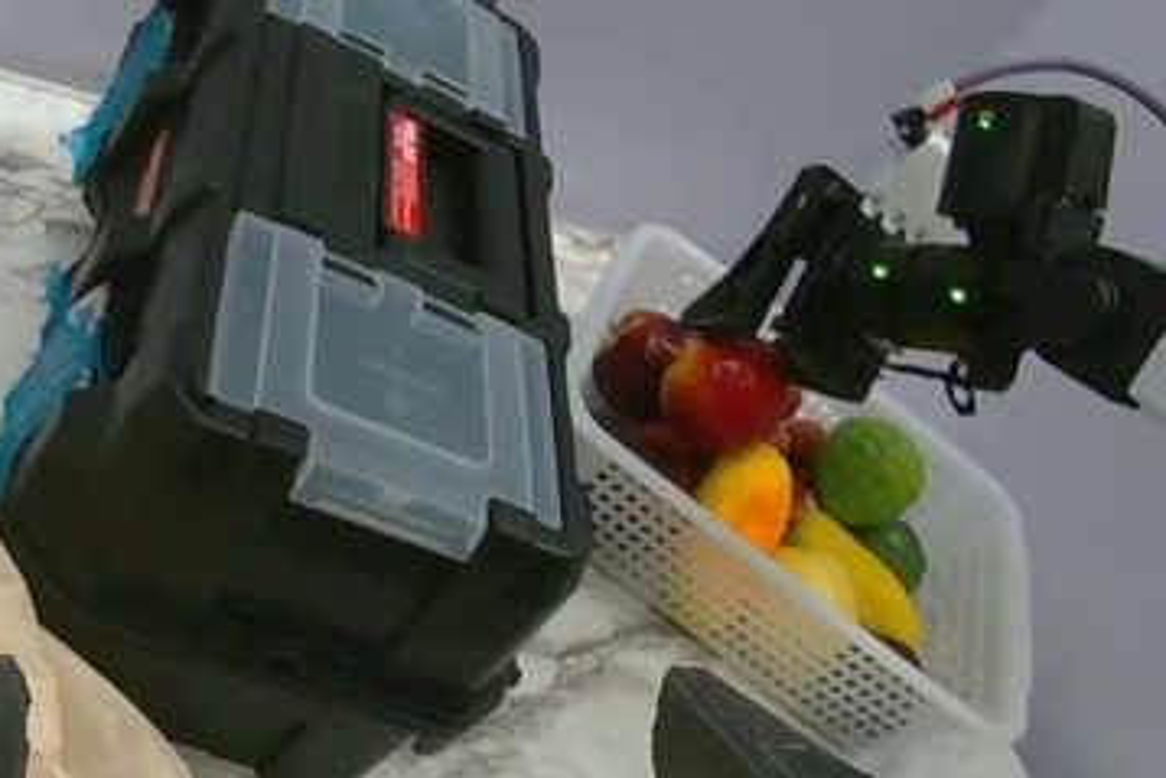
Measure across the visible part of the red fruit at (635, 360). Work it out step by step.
Real span: about 7.0 cm
Edges: (616, 412), (653, 315)
Span in the image = sqrt((653 - 616)^2 + (412 - 315)^2) = 104 px
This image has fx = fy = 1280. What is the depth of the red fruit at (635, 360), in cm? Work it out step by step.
Distance from the camera = focal length * real span / span in the image = 1280 * 7.0 / 104 = 86.2 cm
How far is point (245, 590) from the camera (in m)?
0.472
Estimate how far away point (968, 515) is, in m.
0.908
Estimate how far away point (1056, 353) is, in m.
0.572
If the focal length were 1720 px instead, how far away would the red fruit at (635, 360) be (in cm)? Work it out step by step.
Distance from the camera = focal length * real span / span in the image = 1720 * 7.0 / 104 = 115.8 cm
